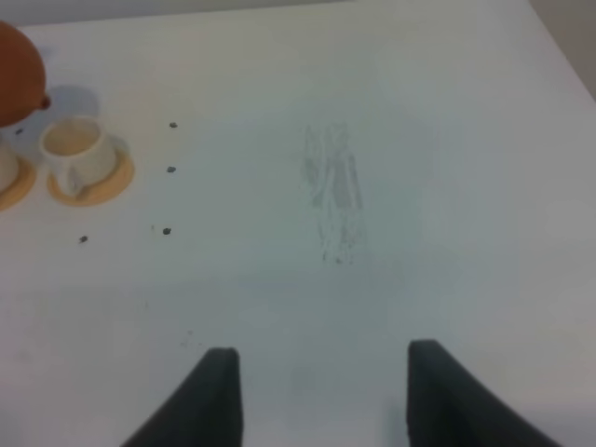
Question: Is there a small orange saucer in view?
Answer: Yep

